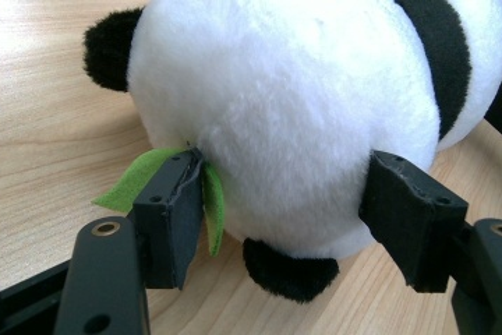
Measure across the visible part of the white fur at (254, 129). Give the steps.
Actual size ~ 10.3 cm
Endpoints: (147, 129), (437, 129)
Size in the image = 437 - 147 = 290 px
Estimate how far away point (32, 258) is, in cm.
11.1
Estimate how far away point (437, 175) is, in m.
0.283
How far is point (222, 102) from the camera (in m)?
0.101
